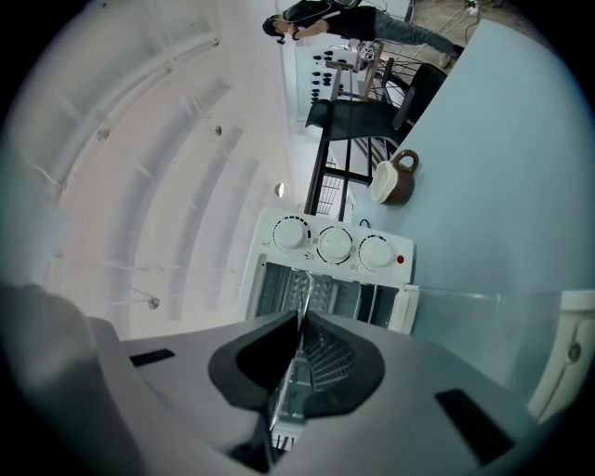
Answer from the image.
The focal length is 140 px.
From this vantage point, how far off is the point at column 374, row 257?
18.4 cm.
dist the point at column 201, row 257 to the point at column 295, row 304?
401.9 cm.
which is nearer, the point at column 262, row 247 or the point at column 201, row 257
The point at column 262, row 247.
I want to know how far the point at column 194, row 212 is from the point at column 181, row 197.
54.5 cm.
Tell me the distance between the camera and the point at column 194, row 212.
299.8 cm.
What's the distance from my viewpoint to the point at column 181, row 197?
251.3 cm.
Report the depth value at the point at column 295, row 304.
42.7 cm.
